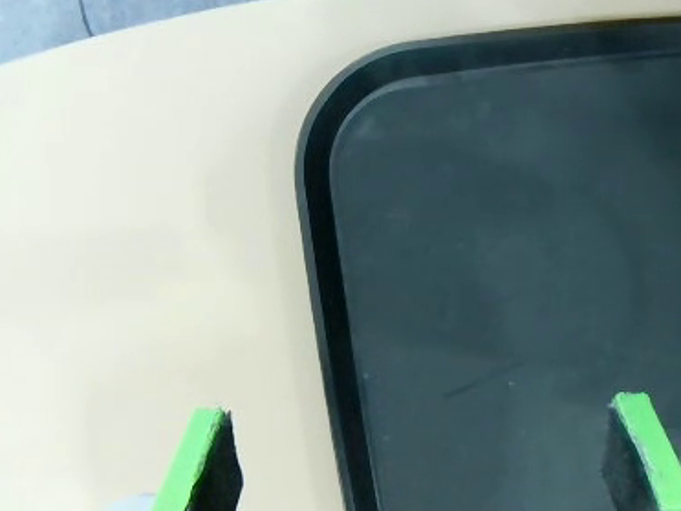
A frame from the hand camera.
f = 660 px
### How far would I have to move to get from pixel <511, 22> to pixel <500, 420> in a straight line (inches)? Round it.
7in.

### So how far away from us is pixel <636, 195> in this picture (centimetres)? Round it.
29cm.

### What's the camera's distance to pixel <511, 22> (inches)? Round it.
12in.

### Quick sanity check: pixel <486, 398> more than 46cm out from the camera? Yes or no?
No.

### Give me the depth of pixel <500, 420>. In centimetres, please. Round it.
29cm.

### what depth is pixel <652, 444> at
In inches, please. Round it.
4in.

